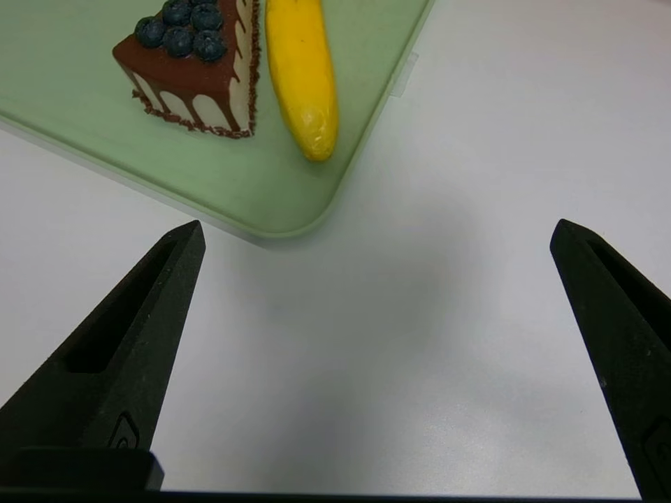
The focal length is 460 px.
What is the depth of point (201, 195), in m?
0.258
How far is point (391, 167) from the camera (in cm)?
25.5
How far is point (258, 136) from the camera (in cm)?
26.3
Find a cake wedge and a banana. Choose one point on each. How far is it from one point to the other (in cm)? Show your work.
Cake wedge: at (193, 70), depth ≈ 22.5 cm
Banana: at (302, 77), depth ≈ 23.1 cm
Difference across the image ≈ 5.3 cm
Depth difference = 23.1 - 22.5 = 0.6 cm
Straight-line distance = sqrt(difference across the image^2 + depth difference^2) = sqrt(5.3^2 + 0.6^2) = 5.3 cm
